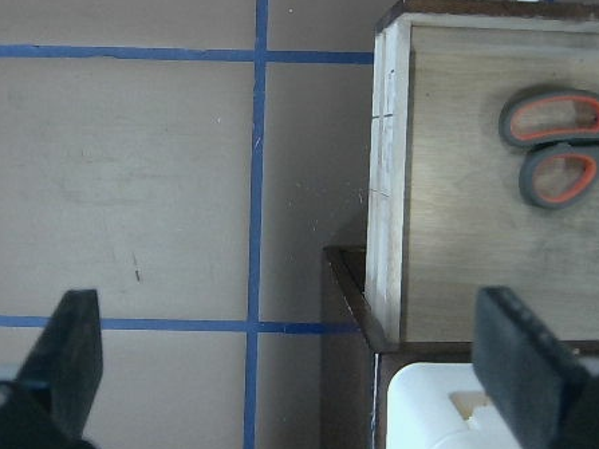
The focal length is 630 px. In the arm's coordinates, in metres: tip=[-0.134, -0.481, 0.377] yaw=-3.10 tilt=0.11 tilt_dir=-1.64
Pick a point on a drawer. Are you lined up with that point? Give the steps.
Drawer: at (446, 224)
Spot straight below the gripper: (261, 147)
Gap right in the image ~ 0.120 m
Gap up in the image ~ -0.041 m
Image right, in the arm's axes = (cos(yaw), sin(yaw)) = (cos(-3.10), sin(-3.10)) = (-0.999, -0.042)
Image up, in the arm's axes = (-sin(yaw), cos(yaw)) = (0.042, -0.999)
Move = gap right * image right + gap up * image up = 0.120 * (-0.999, -0.042) + (-0.041) * (0.042, -0.999) = (-0.122, 0.036) m
Goal = tip + move = (-0.134, -0.481) + (-0.122, 0.036) = (-0.256, -0.445) m
Length of the move = sqrt((-0.122)**2 + 0.036**2) = 0.127 m
Lined up (within 0.02 m)? 0.127 >= 0.02, so no
